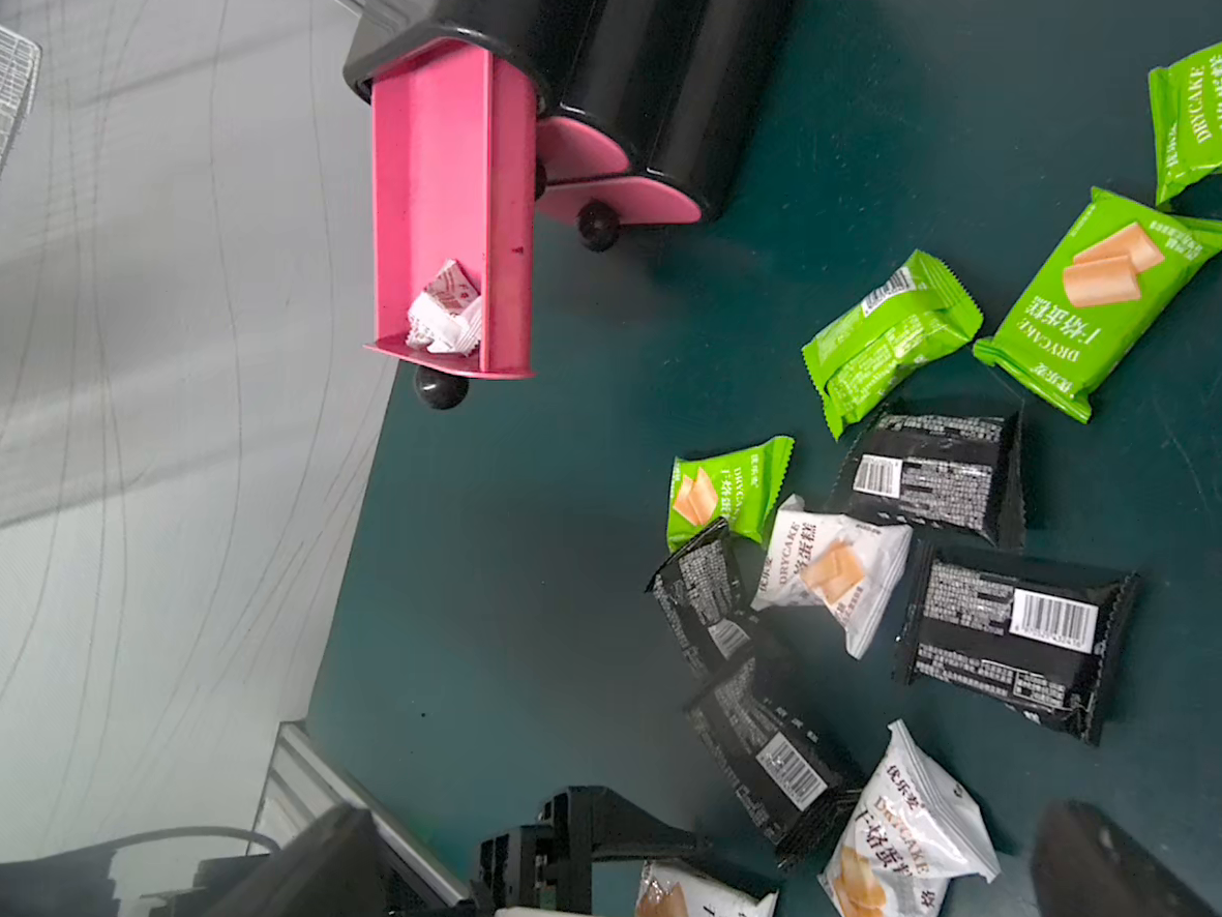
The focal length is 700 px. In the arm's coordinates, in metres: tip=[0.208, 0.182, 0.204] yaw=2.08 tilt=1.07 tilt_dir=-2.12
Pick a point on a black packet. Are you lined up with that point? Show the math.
Black packet: at (1014, 625)
Spot straight below the gripper: (1103, 818)
Gap right in the picture: about -0.014 m
Gap up in the picture: about 0.059 m
Picture right, in the arm's axes = (cos(yaw), sin(yaw)) = (cos(2.08), sin(2.08)) = (-0.487, 0.873)
Picture up, in the arm's axes = (-sin(yaw), cos(yaw)) = (-0.873, -0.487)
Move = gap right * picture right + gap up * picture up = -0.014 * (-0.487, 0.873) + 0.059 * (-0.873, -0.487) = (-0.045, -0.041) m
New position = tip + move = (0.208, 0.182) + (-0.045, -0.041) = (0.163, 0.141) m
Distance to move = sqrt((-0.045)^2 + (-0.041)^2) = 0.061 m
Lined up (within 0.02 m)? 0.061 >= 0.02, so no
